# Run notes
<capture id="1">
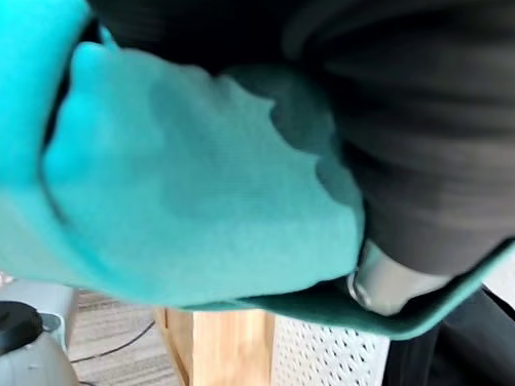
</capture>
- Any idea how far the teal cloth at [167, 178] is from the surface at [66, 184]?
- 21 millimeters
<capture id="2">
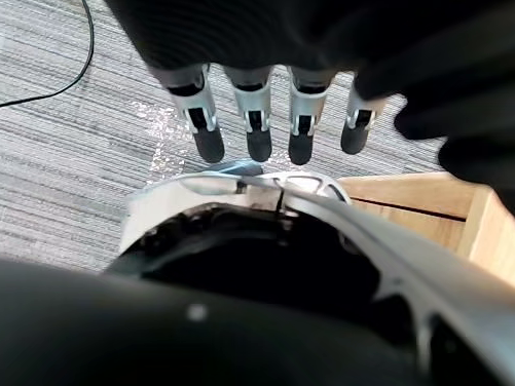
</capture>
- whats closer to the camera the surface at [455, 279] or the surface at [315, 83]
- the surface at [455, 279]
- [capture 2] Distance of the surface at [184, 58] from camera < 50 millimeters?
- no
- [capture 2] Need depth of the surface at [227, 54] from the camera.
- 81 millimeters
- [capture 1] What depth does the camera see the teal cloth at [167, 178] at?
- 74 millimeters
